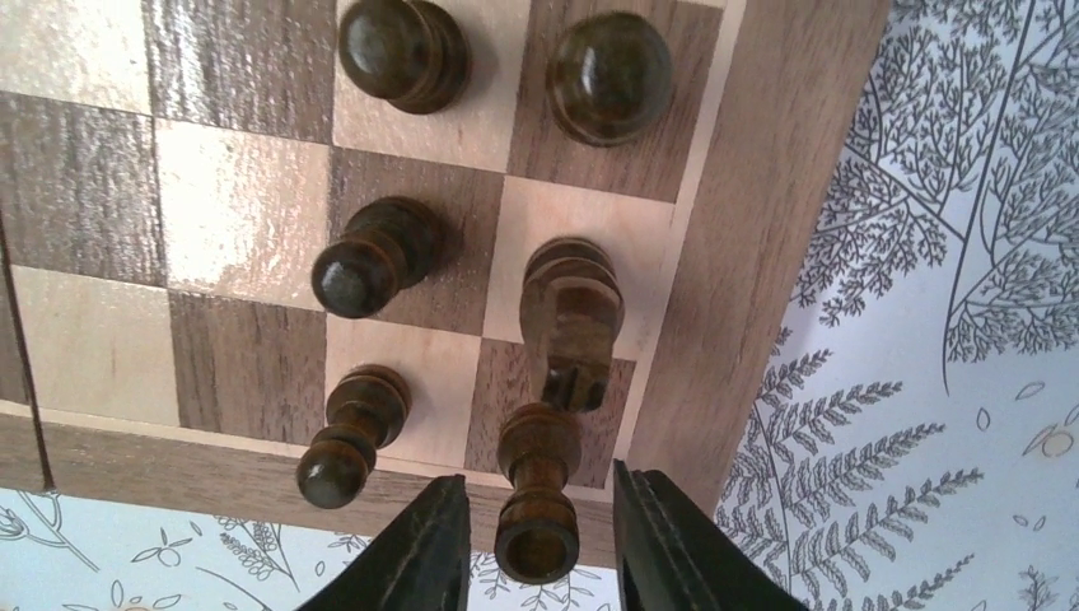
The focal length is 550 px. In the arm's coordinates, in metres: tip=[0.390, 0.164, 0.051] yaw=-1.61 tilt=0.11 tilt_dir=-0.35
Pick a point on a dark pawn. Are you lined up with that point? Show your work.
Dark pawn: pixel (402, 45)
Spot straight below the gripper: (552, 504)
Gap right in the image ≈ -0.017 m
Gap up in the image ≈ 0.072 m
Image right, in the arm's axes = (cos(yaw), sin(yaw)) = (cos(-1.61), sin(-1.61)) = (-0.039, -0.999)
Image up, in the arm's axes = (-sin(yaw), cos(yaw)) = (0.999, -0.039)
Move = gap right * image right + gap up * image up = -0.017 * (-0.039, -0.999) + 0.072 * (0.999, -0.039) = (0.073, 0.014) m
New position = tip + move = (0.390, 0.164) + (0.073, 0.014) = (0.463, 0.178) m
Length of the move = sqrt(0.073^2 + 0.014^2) = 0.074 m
Lined up (within 0.02 m)? 0.074 >= 0.02, so no
